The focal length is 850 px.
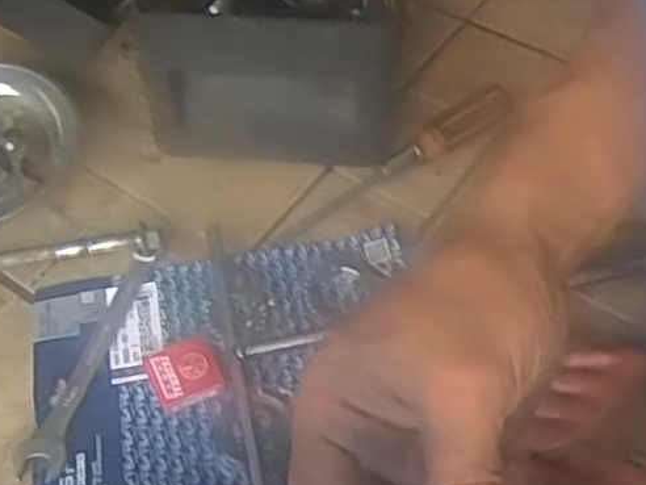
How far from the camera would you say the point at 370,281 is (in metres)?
0.548

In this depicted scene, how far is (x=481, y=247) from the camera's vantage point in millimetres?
275

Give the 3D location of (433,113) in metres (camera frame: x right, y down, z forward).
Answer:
(0.082, -0.095, 0.628)

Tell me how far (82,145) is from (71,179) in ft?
0.101

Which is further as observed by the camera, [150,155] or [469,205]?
[150,155]

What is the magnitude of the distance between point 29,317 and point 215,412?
141mm

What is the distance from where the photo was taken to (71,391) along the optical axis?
1.631 ft

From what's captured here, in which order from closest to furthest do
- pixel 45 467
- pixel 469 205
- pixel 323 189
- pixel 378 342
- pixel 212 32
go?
pixel 378 342 < pixel 469 205 < pixel 45 467 < pixel 212 32 < pixel 323 189

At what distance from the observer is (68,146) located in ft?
1.971

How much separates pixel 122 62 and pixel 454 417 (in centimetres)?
51.0

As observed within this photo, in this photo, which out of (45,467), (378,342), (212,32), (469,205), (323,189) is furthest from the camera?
(323,189)

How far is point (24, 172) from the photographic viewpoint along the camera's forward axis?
0.574 m

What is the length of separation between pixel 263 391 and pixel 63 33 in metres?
0.261

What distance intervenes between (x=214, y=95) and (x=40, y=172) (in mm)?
134

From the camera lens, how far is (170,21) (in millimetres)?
514

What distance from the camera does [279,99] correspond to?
570 mm

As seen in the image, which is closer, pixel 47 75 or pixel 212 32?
pixel 212 32

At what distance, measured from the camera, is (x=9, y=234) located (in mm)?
556

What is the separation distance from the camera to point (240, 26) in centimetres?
52.0

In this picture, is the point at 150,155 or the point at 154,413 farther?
the point at 150,155

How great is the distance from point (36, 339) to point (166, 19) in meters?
0.215

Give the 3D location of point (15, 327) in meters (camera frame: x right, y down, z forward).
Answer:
(-0.194, 0.054, 0.530)

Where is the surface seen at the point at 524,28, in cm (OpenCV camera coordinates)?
(16.6, -17.7, 70.5)
